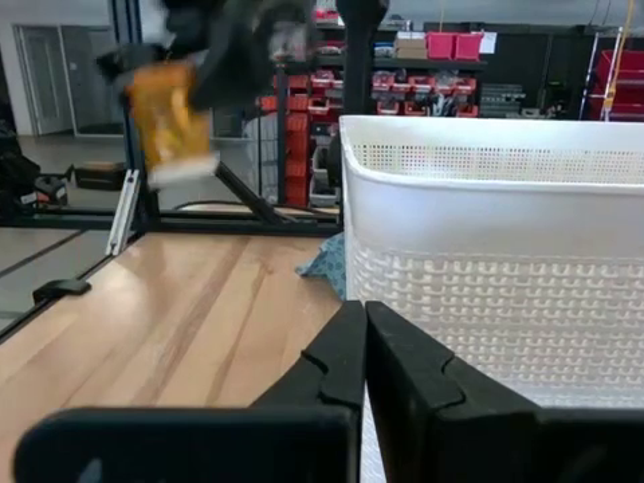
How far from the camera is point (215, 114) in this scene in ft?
0.988

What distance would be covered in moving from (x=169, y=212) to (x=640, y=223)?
75.6 centimetres

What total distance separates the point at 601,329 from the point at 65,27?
5.933 metres

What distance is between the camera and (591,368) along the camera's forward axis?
0.155 meters

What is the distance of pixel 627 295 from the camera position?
0.458ft

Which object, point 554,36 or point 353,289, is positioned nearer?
point 353,289

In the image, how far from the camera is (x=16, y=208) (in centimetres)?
75.6

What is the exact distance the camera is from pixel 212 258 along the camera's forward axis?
0.639m

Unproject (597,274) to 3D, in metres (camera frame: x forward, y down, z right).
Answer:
(0.136, 0.010, 0.086)

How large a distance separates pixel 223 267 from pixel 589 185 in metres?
0.536

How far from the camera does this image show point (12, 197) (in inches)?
29.44

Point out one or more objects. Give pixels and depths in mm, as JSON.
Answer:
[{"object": "vial", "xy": [173, 114], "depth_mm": 283}]

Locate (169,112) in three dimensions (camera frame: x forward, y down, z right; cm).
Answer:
(28.2, -8.5, -10.0)

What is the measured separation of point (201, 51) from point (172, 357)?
0.271 meters

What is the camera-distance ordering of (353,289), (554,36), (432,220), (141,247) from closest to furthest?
(432,220), (353,289), (141,247), (554,36)

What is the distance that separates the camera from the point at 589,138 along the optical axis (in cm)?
38.4

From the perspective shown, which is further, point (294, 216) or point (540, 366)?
point (294, 216)

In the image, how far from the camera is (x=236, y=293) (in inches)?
21.21
